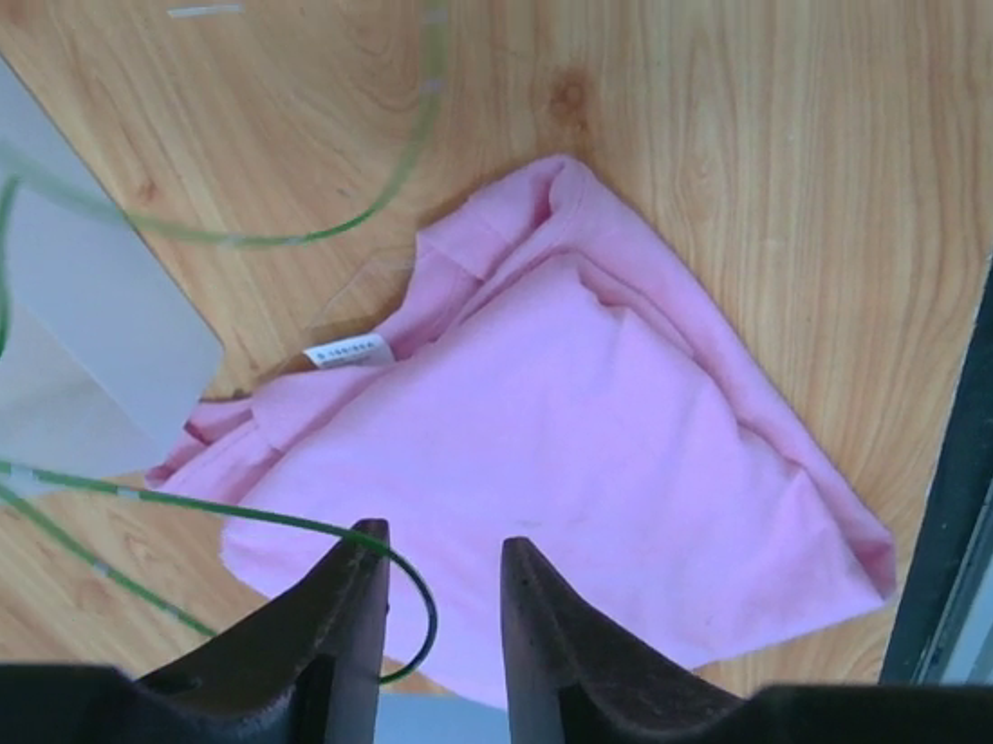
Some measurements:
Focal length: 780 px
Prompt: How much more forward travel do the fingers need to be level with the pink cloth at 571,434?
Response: About 9.6 centimeters.

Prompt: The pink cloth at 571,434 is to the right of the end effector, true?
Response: Yes

